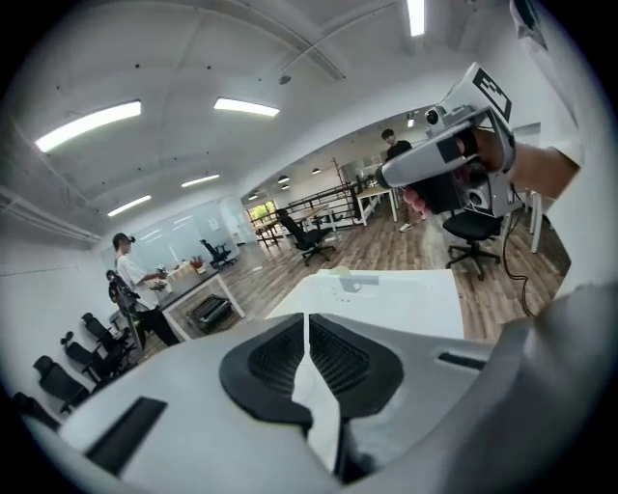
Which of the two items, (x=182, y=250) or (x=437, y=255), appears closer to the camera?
(x=437, y=255)

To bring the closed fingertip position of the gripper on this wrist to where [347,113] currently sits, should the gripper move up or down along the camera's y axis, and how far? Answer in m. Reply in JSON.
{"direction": "up", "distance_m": 2.847}

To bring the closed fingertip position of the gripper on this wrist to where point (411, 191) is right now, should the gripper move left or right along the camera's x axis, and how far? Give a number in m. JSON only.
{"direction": "right", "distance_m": 0.117}

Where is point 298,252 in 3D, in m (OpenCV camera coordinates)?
(-0.224, 0.159, 3.332)

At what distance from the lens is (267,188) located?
517.0cm

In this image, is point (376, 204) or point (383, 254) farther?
point (376, 204)

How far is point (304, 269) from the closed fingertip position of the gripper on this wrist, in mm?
2425

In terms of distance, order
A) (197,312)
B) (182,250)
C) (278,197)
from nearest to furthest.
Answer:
(197,312), (182,250), (278,197)

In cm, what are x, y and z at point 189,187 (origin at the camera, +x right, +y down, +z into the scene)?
(-399.9, -195.0, 393.6)

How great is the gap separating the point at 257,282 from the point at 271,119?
4198 mm

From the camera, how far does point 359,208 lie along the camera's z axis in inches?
139.44

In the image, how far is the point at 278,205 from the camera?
5.636 m

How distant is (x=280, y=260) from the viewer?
3.311 metres

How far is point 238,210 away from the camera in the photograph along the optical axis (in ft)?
16.320

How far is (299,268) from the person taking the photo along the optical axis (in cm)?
258.8

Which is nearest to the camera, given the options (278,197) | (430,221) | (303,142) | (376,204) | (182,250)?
(430,221)

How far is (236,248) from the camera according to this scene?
5262 millimetres

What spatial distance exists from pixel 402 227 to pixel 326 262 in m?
1.651

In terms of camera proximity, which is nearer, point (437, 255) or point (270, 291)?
point (437, 255)

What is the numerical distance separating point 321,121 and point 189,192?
14.988ft

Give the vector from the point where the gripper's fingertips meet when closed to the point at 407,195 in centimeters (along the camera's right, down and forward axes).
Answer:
(11.4, -11.5, 4.5)

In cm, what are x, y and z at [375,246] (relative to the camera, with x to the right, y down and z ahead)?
(112.8, 1.9, 235.3)

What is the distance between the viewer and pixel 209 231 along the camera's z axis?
450.2 cm

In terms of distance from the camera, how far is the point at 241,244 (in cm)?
555.3

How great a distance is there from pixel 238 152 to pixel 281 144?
2025mm

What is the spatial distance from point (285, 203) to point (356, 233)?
3.407m

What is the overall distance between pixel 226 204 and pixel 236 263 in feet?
7.898
